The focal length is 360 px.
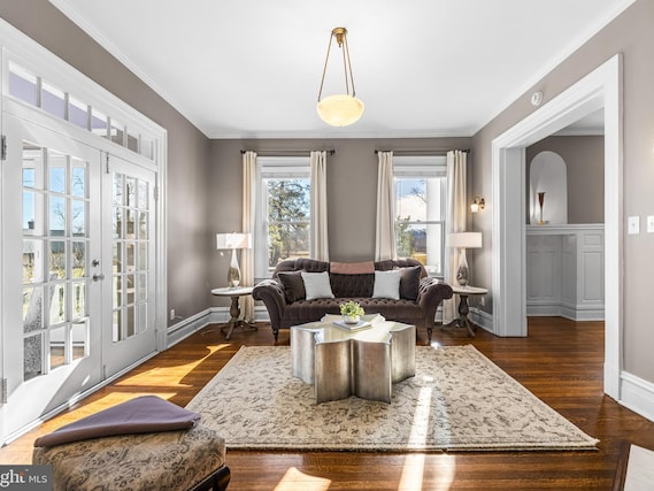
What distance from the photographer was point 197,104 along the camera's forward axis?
4623 millimetres

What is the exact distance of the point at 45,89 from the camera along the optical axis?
2667 millimetres

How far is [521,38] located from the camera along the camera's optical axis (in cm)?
310

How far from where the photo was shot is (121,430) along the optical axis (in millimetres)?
1401

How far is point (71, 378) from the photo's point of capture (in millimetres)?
2849

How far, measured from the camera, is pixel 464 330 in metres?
4.97

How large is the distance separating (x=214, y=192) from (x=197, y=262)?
1176 mm

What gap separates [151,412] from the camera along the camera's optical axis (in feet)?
5.06

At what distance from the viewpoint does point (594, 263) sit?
5.48m

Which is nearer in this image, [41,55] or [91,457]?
[91,457]

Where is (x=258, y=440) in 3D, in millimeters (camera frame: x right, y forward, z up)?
(-412, 2195, -1174)

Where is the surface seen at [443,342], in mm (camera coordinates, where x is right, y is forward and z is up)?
(1433, 4410, -1189)

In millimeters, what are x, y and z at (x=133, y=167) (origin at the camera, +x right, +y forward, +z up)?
(-1931, 3710, 784)

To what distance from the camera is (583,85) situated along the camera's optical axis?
119 inches

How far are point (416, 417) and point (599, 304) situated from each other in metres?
4.70

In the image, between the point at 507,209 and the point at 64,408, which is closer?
the point at 64,408

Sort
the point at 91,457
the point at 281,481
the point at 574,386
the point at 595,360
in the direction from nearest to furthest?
the point at 91,457 < the point at 281,481 < the point at 574,386 < the point at 595,360

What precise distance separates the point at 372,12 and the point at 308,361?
9.22ft

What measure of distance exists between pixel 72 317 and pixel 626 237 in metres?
4.24

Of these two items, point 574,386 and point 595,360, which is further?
point 595,360

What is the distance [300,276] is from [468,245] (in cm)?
234

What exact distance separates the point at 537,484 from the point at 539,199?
204 inches

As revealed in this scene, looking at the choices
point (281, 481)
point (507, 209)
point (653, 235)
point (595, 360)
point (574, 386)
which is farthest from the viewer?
point (507, 209)
